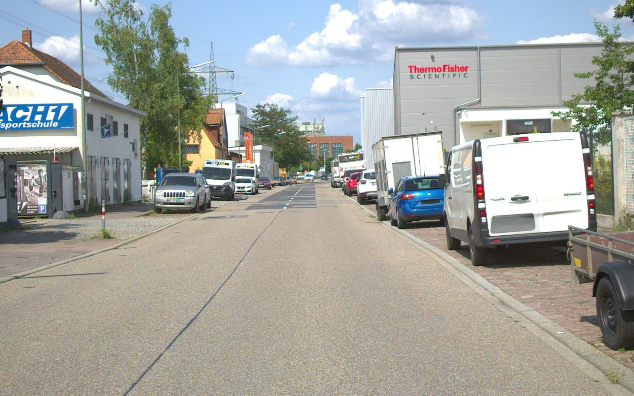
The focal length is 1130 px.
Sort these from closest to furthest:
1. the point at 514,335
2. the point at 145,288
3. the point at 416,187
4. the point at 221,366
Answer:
the point at 221,366 → the point at 514,335 → the point at 145,288 → the point at 416,187

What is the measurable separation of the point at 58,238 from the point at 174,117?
3927 centimetres

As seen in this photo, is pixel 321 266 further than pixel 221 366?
Yes

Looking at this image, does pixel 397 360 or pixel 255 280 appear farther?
pixel 255 280

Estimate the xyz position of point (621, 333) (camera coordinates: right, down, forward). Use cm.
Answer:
(255, 115, 940)

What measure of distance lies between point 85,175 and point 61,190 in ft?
6.30

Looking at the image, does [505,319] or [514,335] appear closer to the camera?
[514,335]

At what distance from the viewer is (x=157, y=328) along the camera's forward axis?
1110 centimetres

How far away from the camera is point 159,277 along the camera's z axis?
17.1m

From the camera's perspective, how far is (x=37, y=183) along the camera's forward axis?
3983cm

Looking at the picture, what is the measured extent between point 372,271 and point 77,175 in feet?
83.3

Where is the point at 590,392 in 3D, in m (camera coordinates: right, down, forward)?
(1.97, 1.41, 8.08)

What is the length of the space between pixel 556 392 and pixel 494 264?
9837 millimetres

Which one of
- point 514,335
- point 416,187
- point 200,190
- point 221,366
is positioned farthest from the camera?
point 200,190

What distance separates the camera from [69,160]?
39.7 m

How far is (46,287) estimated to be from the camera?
16019mm

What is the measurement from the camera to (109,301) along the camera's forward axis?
1379 centimetres

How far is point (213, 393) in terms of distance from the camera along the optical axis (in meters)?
7.77

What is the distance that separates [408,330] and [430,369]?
197 centimetres

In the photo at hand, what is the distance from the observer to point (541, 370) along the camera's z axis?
885 cm

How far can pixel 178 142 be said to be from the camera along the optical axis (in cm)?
7678

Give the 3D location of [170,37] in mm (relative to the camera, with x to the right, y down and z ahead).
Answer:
(-9767, -10528, 76734)

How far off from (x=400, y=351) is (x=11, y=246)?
17.3 metres
